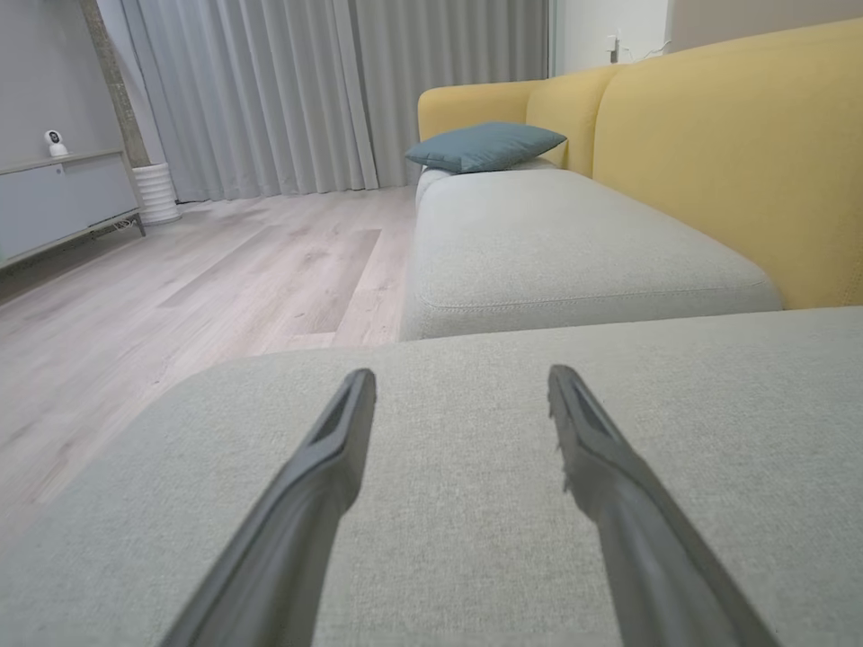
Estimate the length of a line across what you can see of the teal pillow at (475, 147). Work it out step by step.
Real size: about 64.2 cm
Opposite edges: (406, 153), (565, 140)
Apparent size = sqrt((565 - 406)^2 + (153 - 140)^2) = 160 px
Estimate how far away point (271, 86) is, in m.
3.22
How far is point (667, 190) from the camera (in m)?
1.01
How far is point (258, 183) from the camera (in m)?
3.54
